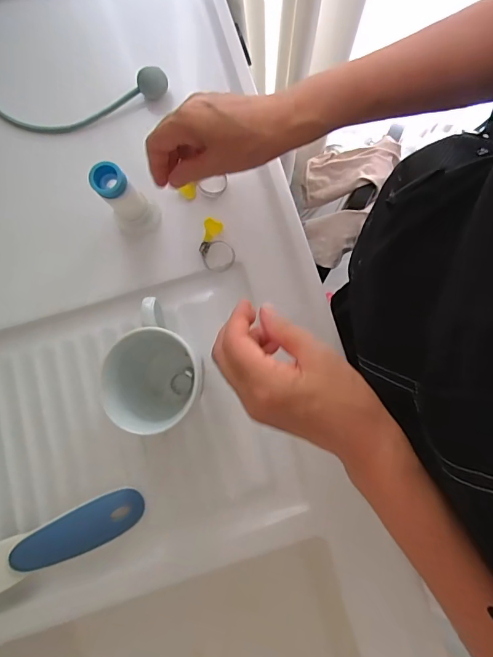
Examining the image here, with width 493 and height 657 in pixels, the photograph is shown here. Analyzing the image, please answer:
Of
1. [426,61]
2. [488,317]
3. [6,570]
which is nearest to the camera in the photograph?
[488,317]

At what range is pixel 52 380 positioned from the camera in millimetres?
443

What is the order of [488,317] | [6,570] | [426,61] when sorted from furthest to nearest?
[6,570]
[426,61]
[488,317]

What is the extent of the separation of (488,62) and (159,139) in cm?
25.6

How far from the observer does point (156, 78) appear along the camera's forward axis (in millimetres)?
427

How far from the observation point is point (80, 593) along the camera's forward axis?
414 millimetres

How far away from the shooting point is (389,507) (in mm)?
291

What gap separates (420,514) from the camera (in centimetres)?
27.5

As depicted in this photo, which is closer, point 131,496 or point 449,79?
point 449,79

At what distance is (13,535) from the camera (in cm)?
41.6

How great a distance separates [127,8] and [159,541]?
753 millimetres

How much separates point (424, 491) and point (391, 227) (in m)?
0.19

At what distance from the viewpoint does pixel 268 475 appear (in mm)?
424

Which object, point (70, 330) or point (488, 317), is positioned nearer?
point (488, 317)

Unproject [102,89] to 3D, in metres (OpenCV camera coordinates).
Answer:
(-0.273, -0.455, 0.739)

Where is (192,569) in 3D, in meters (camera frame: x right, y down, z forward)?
(-0.048, 0.215, 0.418)

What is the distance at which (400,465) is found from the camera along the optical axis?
27.7cm

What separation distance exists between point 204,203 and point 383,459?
305mm

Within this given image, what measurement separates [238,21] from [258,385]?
0.59 m

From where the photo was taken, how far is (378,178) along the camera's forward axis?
648 millimetres

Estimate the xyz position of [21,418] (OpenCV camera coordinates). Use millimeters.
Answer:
(-225, 85, 445)

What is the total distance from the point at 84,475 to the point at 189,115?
0.34m
